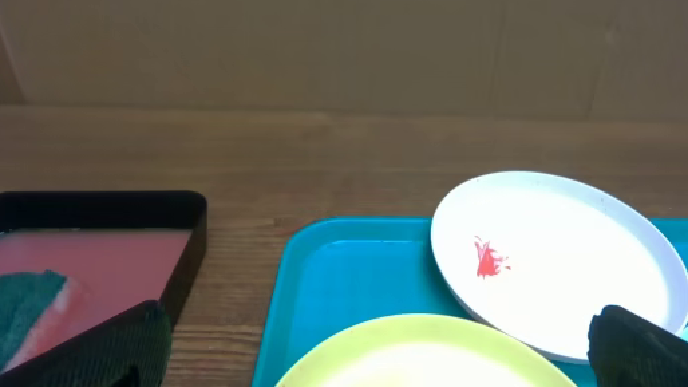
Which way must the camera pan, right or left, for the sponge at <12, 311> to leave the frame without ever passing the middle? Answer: right
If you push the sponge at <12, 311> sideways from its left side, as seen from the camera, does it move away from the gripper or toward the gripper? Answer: toward the gripper
